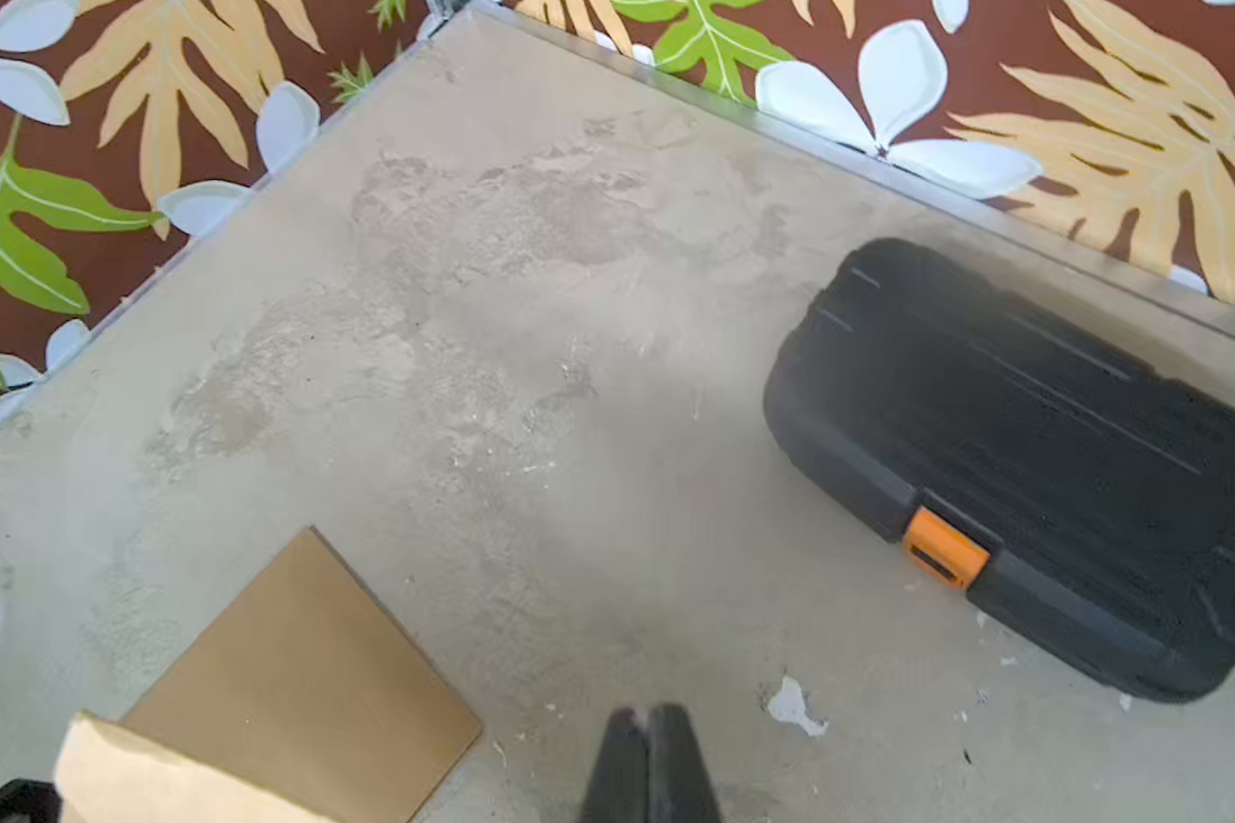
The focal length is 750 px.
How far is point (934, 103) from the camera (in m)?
0.54
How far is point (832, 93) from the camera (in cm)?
59.5
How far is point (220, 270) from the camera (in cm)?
61.7
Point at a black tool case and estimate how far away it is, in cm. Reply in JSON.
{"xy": [954, 404], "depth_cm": 40.3}
